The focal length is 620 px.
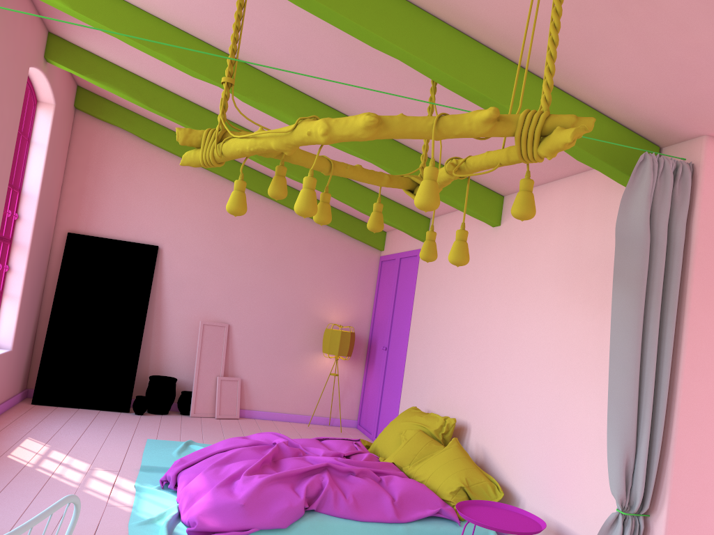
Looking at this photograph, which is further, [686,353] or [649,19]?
[686,353]

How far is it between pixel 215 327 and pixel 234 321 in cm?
30

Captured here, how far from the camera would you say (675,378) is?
3.46 meters

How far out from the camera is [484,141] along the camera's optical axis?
15.7 feet

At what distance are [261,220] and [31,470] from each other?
465cm

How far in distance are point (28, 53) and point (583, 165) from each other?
517 centimetres

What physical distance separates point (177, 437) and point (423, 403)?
2.80 m

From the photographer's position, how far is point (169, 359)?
847cm

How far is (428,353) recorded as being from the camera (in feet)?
22.8

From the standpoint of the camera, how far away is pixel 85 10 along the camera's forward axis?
4851 mm

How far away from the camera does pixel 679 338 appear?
137 inches

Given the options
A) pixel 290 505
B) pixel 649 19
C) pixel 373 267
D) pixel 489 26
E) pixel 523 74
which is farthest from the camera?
pixel 373 267

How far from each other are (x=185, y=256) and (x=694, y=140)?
6.62m

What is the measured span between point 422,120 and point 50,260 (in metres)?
7.11

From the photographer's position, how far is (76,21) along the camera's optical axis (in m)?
5.83

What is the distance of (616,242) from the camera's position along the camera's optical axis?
11.6 feet

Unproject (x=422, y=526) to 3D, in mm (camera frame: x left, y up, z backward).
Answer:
(-479, -1850, -4540)

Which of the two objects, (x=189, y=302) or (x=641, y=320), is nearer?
(x=641, y=320)

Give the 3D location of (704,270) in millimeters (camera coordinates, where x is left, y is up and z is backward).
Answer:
(-1958, 23, -3483)

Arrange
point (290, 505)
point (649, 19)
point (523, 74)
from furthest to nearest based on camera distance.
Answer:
point (290, 505) → point (523, 74) → point (649, 19)

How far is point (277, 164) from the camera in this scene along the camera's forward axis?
278 inches

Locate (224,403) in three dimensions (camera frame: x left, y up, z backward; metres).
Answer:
(1.81, -1.76, -8.43)

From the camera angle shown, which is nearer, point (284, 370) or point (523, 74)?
point (523, 74)
